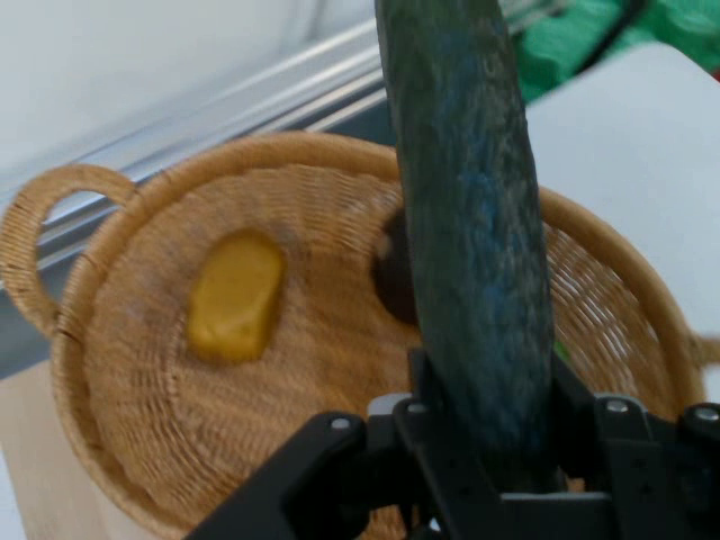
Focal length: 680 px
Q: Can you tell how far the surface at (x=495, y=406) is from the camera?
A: 14.7 cm
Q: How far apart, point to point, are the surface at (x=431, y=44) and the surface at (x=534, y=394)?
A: 7.8 cm
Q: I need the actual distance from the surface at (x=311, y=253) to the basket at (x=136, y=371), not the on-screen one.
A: 13.4 cm
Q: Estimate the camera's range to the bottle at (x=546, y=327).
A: I don't see the bottle anywhere in the frame.
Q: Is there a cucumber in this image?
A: yep
